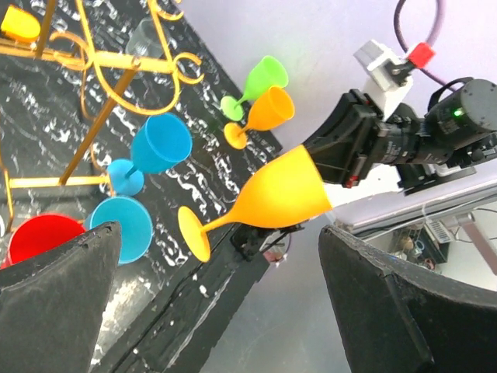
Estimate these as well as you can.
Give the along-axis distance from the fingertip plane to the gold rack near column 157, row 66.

Approximately 21 centimeters.

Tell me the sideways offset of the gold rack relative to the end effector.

Left 6 centimeters.

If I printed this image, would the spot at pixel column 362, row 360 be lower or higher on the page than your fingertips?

Lower.

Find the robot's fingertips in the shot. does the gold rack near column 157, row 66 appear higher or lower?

Higher.

